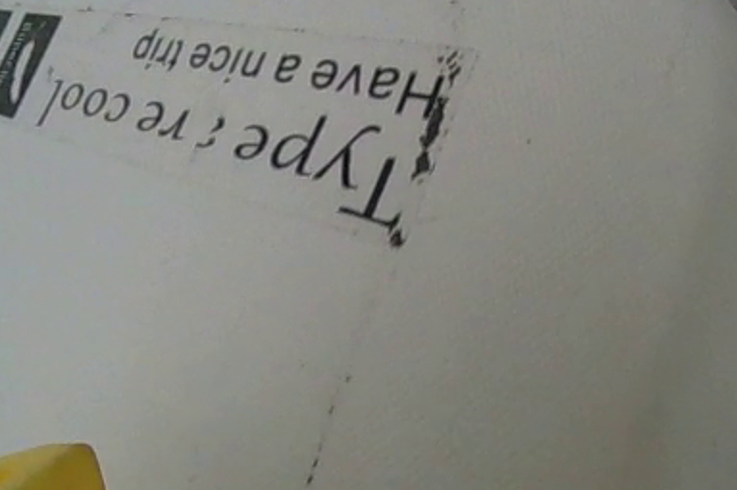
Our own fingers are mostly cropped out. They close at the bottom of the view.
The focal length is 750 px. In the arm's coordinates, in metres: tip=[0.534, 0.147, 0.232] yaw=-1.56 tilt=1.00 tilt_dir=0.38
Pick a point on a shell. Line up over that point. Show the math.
Shell: pixel (299, 366)
Spot straight below the gripper: (444, 475)
Offset right in the picture: about -0.021 m
Offset up in the picture: about 0.016 m
Picture right, in the arm's axes = (cos(yaw), sin(yaw)) = (cos(-1.56), sin(-1.56)) = (0.011, -1.000)
Picture up, in the arm's axes = (-sin(yaw), cos(yaw)) = (1.000, 0.011)
Move = offset right * picture right + offset up * picture up = -0.021 * (0.011, -1.000) + 0.016 * (1.000, 0.011) = (0.016, 0.021) m
Goal = tip + move = (0.534, 0.147) + (0.016, 0.021) = (0.550, 0.168) m
Length of the move = sqrt(0.016^2 + 0.021^2) = 0.026 m
Lined up before moving (within 0.02 m)? 0.026 >= 0.02, so no
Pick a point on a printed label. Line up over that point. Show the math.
Printed label: pixel (203, 97)
Spot straight below the gripper: (444, 475)
Offset right in the picture: about -0.047 m
Offset up in the picture: about 0.071 m
Picture right, in the arm's axes = (cos(yaw), sin(yaw)) = (cos(-1.56), sin(-1.56)) = (0.011, -1.000)
Picture up, in the arm's axes = (-sin(yaw), cos(yaw)) = (1.000, 0.011)
Move = offset right * picture right + offset up * picture up = -0.047 * (0.011, -1.000) + 0.071 * (1.000, 0.011) = (0.070, 0.048) m
Goal = tip + move = (0.534, 0.147) + (0.070, 0.048) = (0.604, 0.195) m
Length of the move = sqrt(0.070^2 + 0.048^2) = 0.085 m
Lined up before moving (within 0.02 m)? 0.085 >= 0.02, so no
